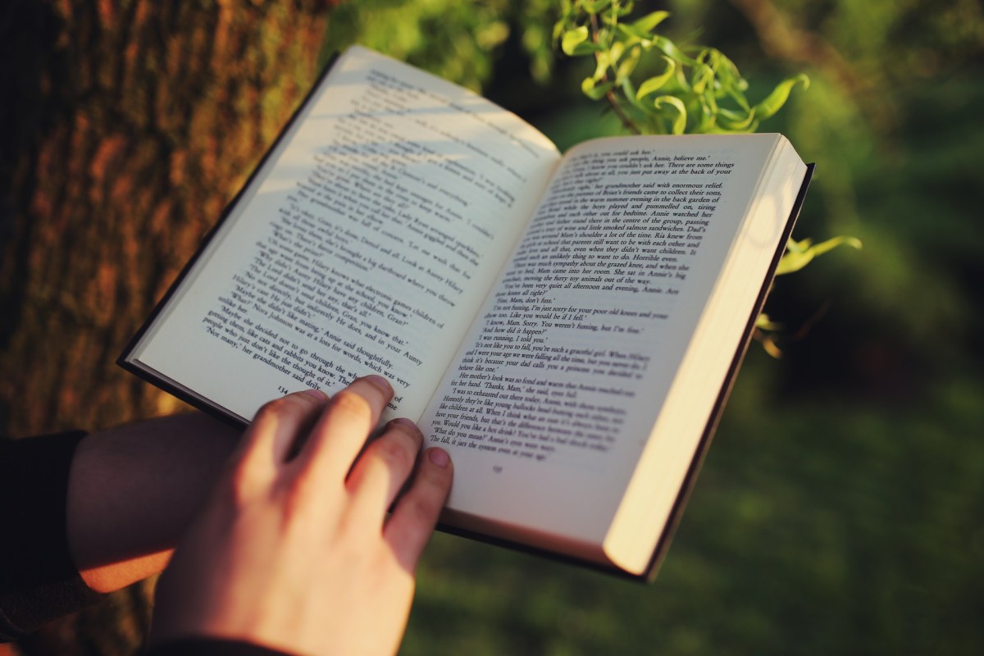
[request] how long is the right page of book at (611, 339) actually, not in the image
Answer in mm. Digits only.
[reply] 188
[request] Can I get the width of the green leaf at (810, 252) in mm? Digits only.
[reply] 10
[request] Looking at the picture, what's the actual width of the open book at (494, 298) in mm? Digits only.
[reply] 242
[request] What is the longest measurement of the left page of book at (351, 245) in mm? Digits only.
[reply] 202
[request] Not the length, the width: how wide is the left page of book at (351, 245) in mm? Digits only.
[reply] 127
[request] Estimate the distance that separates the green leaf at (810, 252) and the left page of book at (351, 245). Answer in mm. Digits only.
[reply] 212
